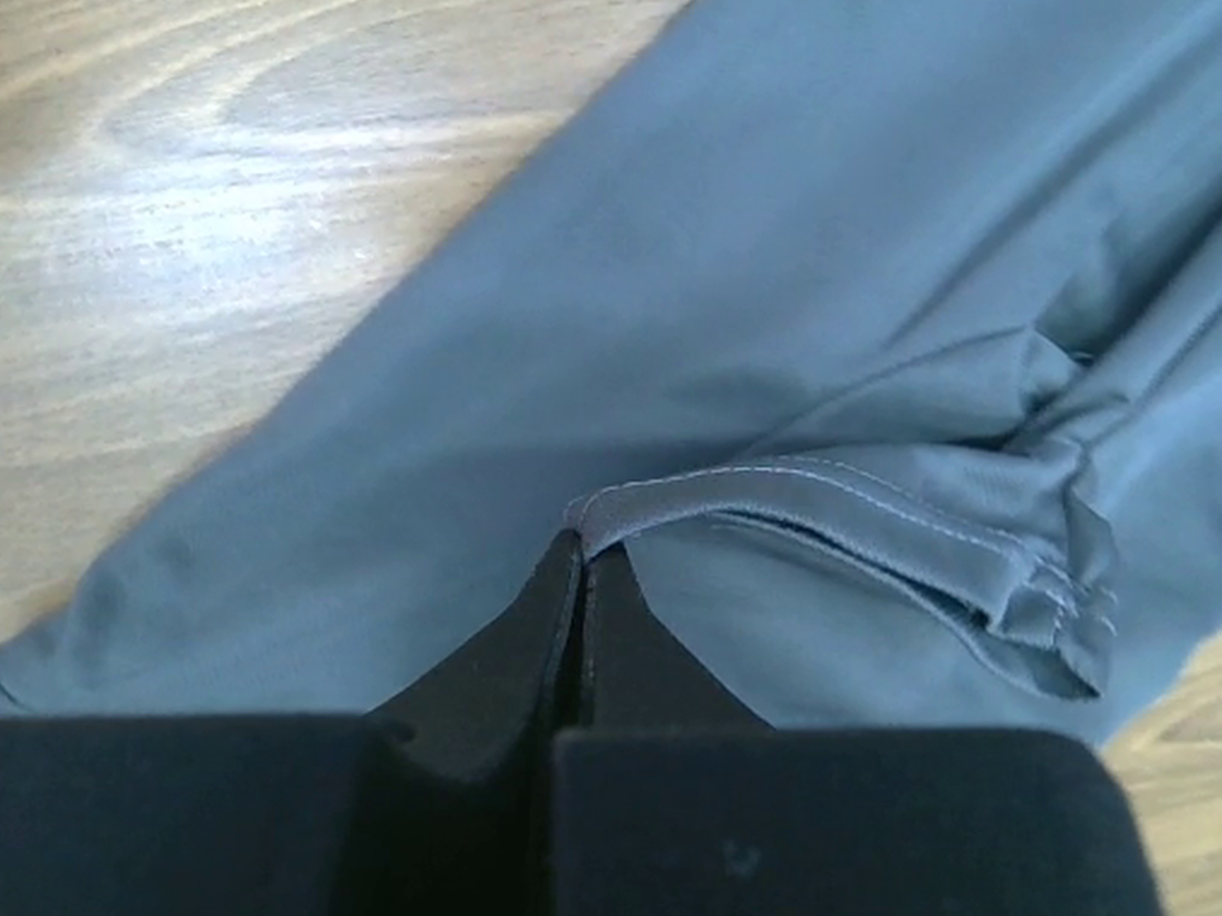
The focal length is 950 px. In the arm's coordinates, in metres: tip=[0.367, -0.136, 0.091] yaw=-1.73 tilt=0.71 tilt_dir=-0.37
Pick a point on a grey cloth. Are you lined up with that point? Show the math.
Grey cloth: pixel (941, 304)
Spot straight below the gripper: (547, 464)
Offset right in the picture ≈ 0.093 m
Offset up in the picture ≈ 0.035 m
Picture right, in the arm's axes = (cos(yaw), sin(yaw)) = (cos(-1.73), sin(-1.73)) = (-0.159, -0.987)
Picture up, in the arm's axes = (-sin(yaw), cos(yaw)) = (0.987, -0.159)
Move = offset right × picture right + offset up × picture up = 0.093 × (-0.159, -0.987) + 0.035 × (0.987, -0.159) = (0.020, -0.097) m
New position = tip + move = (0.367, -0.136) + (0.020, -0.097) = (0.387, -0.233) m
Length of the move = √(0.020² + (-0.097)²) = 0.099 m
Lined up (within 0.02 m)? 0.099 ≥ 0.02, so no
